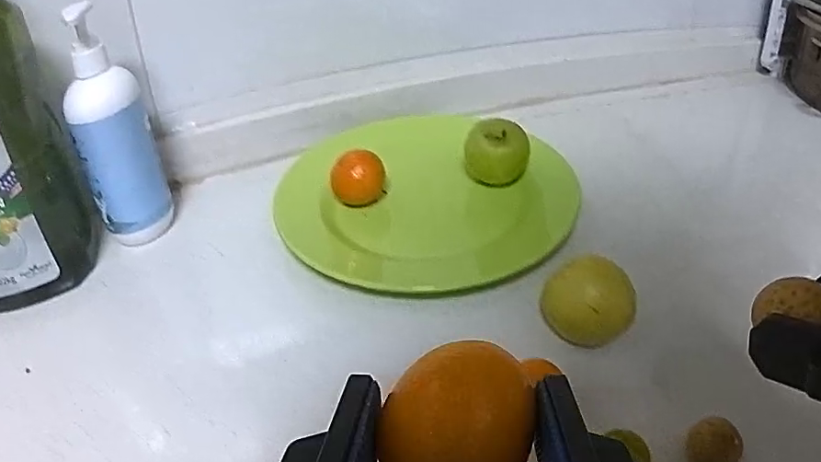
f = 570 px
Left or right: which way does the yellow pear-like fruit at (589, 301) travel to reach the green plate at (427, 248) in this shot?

left

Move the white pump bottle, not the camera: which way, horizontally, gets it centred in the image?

right

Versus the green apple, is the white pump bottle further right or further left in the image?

left

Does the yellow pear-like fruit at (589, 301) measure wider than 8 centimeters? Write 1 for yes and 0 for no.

0

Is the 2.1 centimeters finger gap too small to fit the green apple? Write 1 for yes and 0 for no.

1

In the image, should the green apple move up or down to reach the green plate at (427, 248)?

down

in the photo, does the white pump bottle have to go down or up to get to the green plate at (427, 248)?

down

